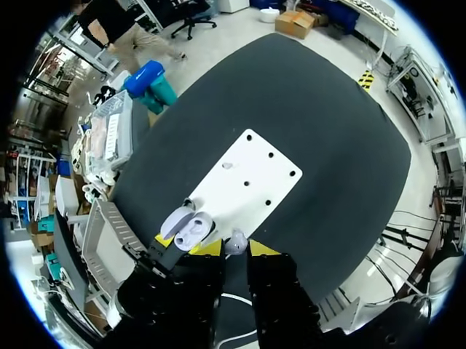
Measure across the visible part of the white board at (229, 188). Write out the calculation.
Actual span ≈ 16.0 cm
Edges: (210, 171), (265, 219)
Apparent span = √((265 − 210)² + (219 − 171)²) = 73 px
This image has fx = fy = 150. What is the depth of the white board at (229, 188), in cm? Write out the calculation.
Distance from the camera = focal length × actual span / apparent span = 150 × 16.0 / 73 = 32.9 cm
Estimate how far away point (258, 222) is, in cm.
31.7
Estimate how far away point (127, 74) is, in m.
0.89
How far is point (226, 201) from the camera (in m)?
0.33
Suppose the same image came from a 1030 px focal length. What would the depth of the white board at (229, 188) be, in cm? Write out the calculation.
Distance from the camera = focal length × actual span / apparent span = 1030 × 16.0 / 73 = 225.8 cm
